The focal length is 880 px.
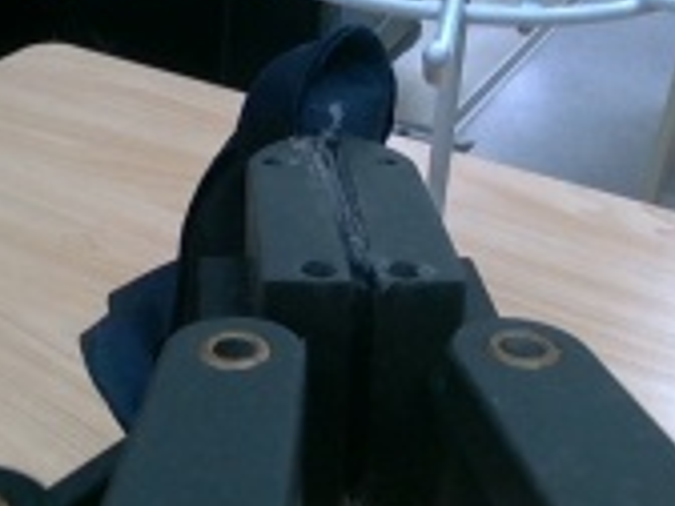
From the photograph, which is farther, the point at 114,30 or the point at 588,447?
the point at 114,30

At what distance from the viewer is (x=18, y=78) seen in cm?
58.6

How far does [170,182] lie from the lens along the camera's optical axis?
0.49m

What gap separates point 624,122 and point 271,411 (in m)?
2.04

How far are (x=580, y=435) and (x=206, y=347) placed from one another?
0.094 feet

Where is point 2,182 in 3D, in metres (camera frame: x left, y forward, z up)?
(0.190, 0.478, 0.039)

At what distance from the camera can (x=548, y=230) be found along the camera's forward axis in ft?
1.54

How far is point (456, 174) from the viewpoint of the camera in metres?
0.51

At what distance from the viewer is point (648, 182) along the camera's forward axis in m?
1.62

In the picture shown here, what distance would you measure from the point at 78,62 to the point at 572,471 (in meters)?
0.60

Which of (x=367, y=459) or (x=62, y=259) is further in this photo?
(x=62, y=259)

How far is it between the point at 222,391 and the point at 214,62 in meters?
1.46

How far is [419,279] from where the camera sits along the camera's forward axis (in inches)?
3.20

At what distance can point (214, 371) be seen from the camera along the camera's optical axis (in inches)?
2.67

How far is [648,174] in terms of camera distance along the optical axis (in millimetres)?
1610

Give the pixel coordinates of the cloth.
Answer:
(303, 102)

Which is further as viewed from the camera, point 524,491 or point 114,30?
point 114,30

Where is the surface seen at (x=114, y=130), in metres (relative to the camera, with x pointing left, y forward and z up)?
(0.140, 0.532, 0.077)
